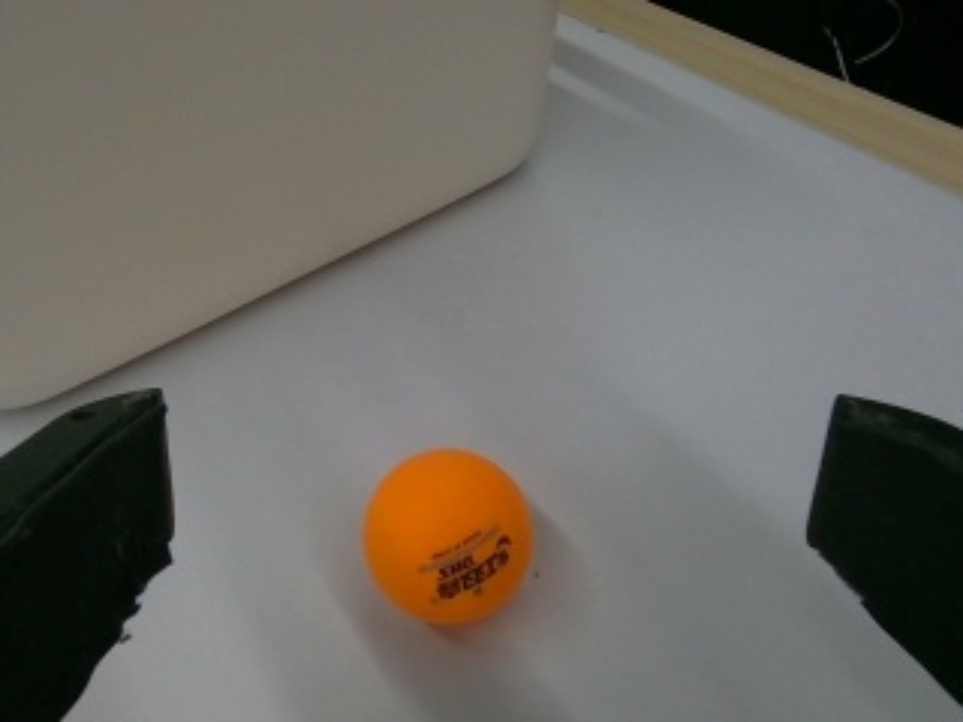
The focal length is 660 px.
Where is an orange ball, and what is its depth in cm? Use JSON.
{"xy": [443, 533], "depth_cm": 13.8}
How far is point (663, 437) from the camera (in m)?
0.194
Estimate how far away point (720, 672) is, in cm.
15.2
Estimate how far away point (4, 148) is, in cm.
14.7
